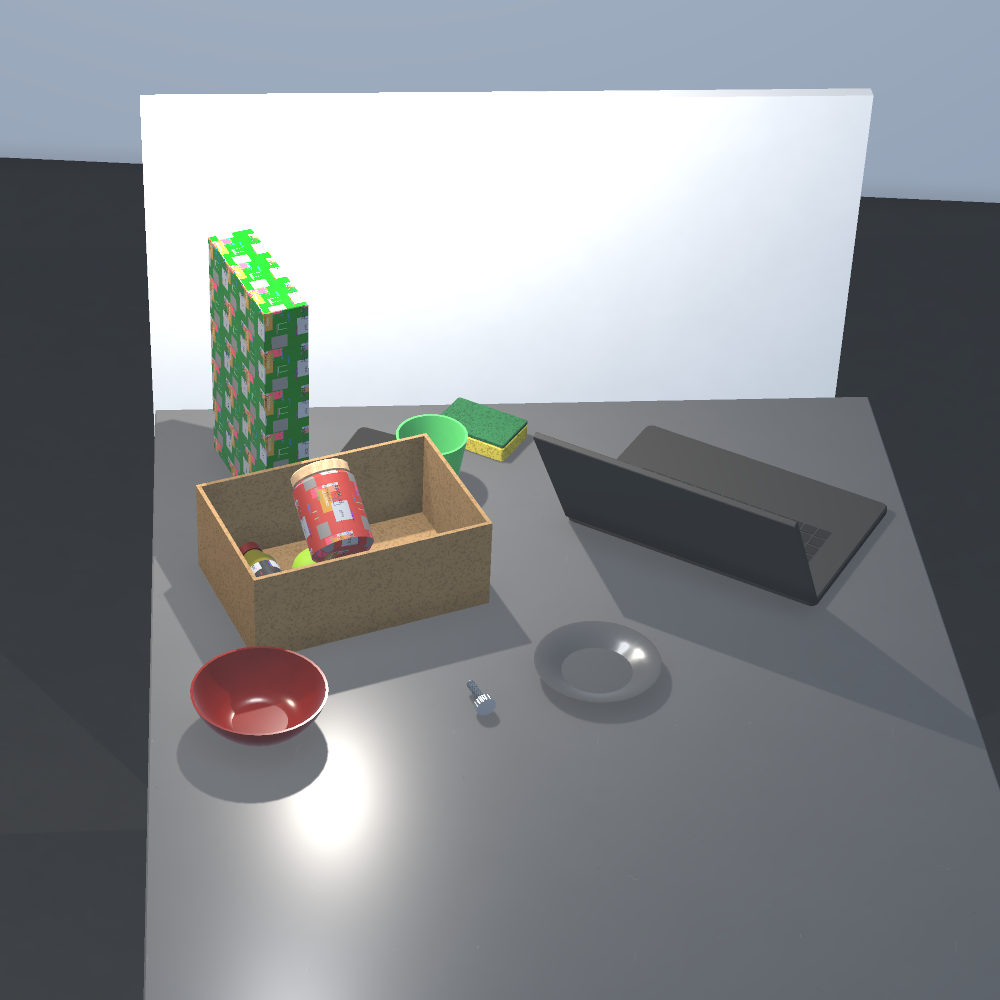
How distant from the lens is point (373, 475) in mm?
3501

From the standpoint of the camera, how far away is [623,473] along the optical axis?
335.2 centimetres

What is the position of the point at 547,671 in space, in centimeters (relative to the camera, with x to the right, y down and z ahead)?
(5.5, 20.0, 330.9)

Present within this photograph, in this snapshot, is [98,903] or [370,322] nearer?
[370,322]

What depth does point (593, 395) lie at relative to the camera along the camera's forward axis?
4044 mm

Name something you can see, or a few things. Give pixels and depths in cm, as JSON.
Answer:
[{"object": "laptop", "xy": [712, 517], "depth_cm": 334.5}, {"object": "plate", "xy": [597, 661], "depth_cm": 334.2}]

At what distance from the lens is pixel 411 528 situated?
354.0cm

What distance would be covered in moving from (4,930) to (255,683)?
1.132 m

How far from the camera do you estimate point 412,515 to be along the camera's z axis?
3.562m

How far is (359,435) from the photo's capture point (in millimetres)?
3690

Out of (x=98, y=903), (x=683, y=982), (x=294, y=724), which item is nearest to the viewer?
(x=683, y=982)

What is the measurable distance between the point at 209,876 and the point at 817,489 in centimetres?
101.6

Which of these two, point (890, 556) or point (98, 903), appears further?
point (98, 903)

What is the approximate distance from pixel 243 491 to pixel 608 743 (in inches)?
21.92

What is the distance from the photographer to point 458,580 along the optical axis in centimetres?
338.9

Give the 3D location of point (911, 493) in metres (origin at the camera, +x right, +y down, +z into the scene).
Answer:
(0.753, -0.012, 5.192)

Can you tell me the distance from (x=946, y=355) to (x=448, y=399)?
1817 millimetres

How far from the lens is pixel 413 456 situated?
138.23 inches
